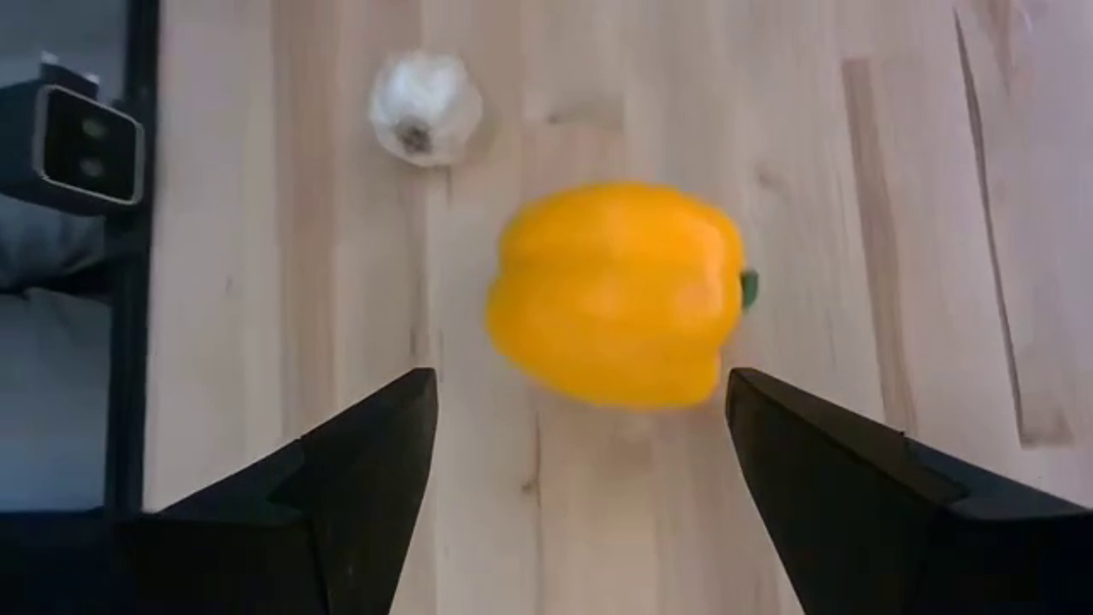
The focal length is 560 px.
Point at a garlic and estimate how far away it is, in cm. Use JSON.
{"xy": [424, 108], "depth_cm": 20.8}
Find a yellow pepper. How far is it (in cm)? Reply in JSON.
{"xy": [619, 294], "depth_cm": 16.0}
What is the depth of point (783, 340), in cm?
21.6
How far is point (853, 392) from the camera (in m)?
0.209
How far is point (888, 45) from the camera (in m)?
0.221
